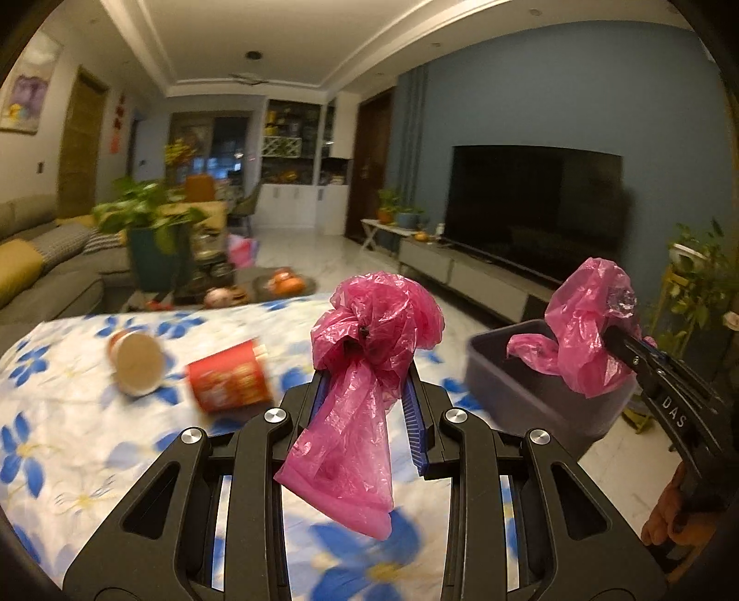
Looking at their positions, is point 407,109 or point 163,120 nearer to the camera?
point 407,109

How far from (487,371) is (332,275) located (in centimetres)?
224.7

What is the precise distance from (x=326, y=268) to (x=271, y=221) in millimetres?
2478

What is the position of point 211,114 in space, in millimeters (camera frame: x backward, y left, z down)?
(-3476, 2611, -3016)

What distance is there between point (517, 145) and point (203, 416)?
6.734ft

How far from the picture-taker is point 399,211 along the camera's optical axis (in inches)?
105.20

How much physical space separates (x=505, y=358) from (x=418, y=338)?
1.201ft

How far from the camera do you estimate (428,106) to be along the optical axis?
2.44 metres

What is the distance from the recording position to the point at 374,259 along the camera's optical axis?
3.15m

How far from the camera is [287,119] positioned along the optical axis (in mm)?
4041

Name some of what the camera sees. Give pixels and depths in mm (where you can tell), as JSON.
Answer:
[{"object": "bench", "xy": [69, 416]}, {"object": "pink bag", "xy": [364, 370], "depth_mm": 99}]

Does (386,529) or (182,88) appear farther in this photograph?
(182,88)

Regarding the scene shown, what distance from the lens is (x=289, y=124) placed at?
4.09m

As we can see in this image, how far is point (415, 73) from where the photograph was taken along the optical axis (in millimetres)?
2509

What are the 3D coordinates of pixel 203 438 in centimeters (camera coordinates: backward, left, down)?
(-6.2, 4.6, 4.0)

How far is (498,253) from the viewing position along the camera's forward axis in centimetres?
180.5

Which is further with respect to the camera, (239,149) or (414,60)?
(239,149)

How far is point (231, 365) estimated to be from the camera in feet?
0.75
